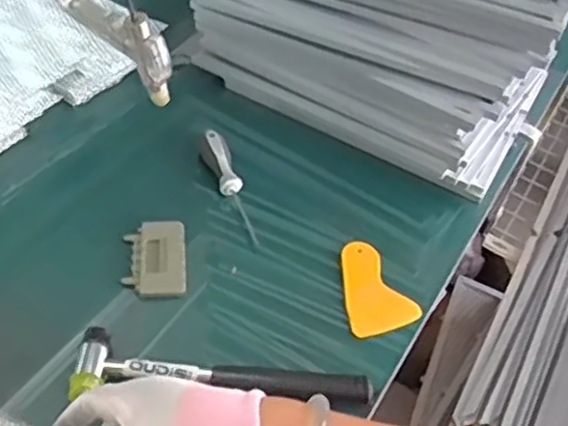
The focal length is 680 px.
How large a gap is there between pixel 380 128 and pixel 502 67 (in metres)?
0.146

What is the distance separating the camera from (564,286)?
3.002 feet

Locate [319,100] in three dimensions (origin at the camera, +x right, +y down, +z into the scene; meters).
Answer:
(0.040, -0.126, 0.754)

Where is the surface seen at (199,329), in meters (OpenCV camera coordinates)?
(-0.141, 0.194, 1.134)

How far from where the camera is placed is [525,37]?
58.7cm

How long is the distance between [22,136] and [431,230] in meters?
0.467

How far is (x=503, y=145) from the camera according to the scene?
794mm

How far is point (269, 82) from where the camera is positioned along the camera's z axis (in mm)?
780

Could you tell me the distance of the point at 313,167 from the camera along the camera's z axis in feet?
2.679

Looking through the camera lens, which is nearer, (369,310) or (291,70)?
(369,310)

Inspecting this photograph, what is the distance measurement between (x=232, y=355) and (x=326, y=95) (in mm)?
564

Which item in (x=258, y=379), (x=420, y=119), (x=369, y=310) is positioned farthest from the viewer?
(x=420, y=119)

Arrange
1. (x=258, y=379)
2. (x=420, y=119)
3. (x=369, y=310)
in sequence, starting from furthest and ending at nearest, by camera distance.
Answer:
(x=420, y=119)
(x=369, y=310)
(x=258, y=379)

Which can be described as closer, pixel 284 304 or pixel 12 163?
pixel 12 163

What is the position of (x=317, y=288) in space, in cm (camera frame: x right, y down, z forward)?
(4.7, 10.7, 97.0)

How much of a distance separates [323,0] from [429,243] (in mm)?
305

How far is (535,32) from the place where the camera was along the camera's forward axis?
57.6cm

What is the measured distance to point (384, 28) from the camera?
0.654 metres

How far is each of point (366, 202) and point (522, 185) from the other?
14.70 inches

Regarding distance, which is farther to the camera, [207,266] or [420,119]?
[207,266]

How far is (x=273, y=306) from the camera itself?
3.413 ft

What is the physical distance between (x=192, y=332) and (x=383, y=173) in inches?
20.09

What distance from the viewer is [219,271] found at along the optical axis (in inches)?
40.93
